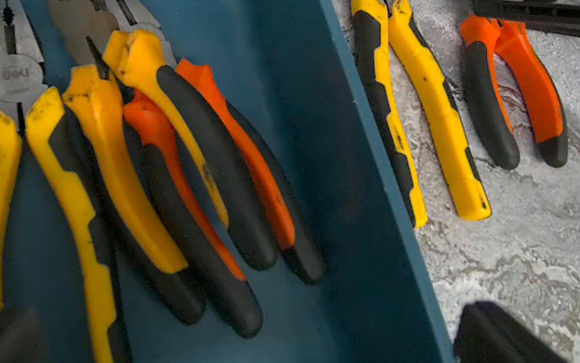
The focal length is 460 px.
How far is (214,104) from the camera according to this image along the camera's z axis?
0.19m

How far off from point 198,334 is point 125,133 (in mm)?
83

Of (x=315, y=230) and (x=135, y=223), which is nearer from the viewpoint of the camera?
(x=135, y=223)

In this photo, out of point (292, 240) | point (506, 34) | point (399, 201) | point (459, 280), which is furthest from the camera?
point (506, 34)

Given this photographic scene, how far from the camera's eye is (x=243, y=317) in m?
0.19

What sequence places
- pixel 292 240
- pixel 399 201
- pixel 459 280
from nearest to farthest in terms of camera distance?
pixel 399 201
pixel 292 240
pixel 459 280

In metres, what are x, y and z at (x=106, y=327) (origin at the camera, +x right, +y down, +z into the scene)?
(-0.066, 0.046, 0.170)

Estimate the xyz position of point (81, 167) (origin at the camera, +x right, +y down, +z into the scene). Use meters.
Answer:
(-0.084, -0.006, 0.180)

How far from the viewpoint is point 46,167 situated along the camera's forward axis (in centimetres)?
17.4

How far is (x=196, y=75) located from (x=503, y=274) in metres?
0.18

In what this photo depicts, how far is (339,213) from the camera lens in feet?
0.64

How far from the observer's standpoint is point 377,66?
0.24 m

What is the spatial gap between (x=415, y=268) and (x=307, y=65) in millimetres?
86

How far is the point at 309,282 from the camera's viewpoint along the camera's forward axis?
0.677ft

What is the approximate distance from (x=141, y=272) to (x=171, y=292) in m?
0.02

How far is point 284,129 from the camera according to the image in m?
0.22

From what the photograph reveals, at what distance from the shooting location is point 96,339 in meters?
0.17

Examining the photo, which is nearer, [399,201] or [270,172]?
[399,201]

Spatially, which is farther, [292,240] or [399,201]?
[292,240]

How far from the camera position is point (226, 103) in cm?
20.3

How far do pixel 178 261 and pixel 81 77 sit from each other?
0.08 meters

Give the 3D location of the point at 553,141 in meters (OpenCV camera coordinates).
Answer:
(0.148, -0.024, 0.273)

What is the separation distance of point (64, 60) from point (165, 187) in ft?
0.25
